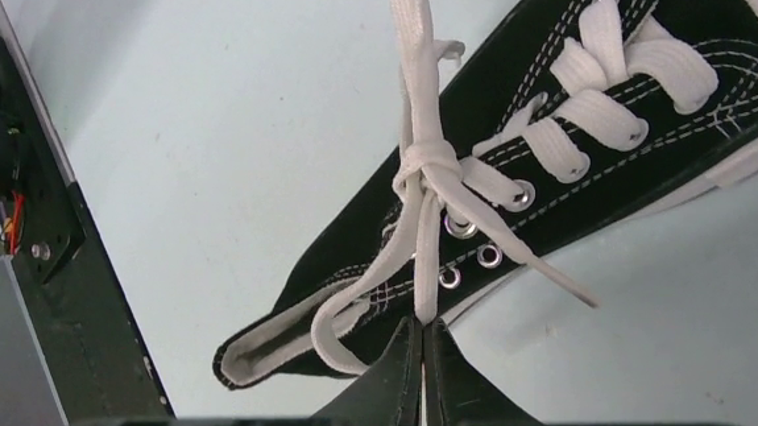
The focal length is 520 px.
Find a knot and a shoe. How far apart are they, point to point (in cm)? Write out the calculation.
Knot: pixel (423, 156), depth: about 12.8 cm
Shoe: pixel (651, 74), depth: about 12.4 cm
Difference across the image: about 5.9 cm
Depth difference = 12.8 - 12.4 = 0.4 cm
Straight-line distance = sqrt(difference across the image^2 + depth difference^2) = sqrt(5.9^2 + 0.4^2) = 5.9 cm
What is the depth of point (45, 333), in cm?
40.0
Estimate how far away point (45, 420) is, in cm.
41.1
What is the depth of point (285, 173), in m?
0.265
